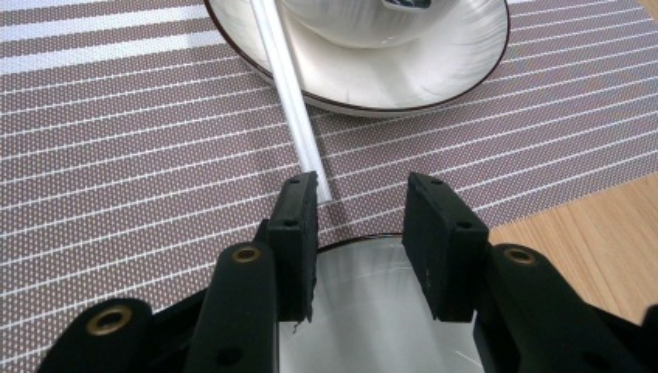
camera range gap pixel [630, 33] over pixel [363, 278]: 130 mm
camera range gap pixel [529, 70] over pixel [193, 280]: 82 mm
camera range gap pixel [25, 310] over pixel [301, 283]: 59 mm
camera range to pixel [385, 336]: 137 mm
pixel [385, 336] ↔ pixel [193, 280] distance: 86 mm
pixel [630, 33] ↔ pixel [25, 310] distance: 415 mm
measured distance pixel [363, 278] to pixel [301, 283]: 61 mm
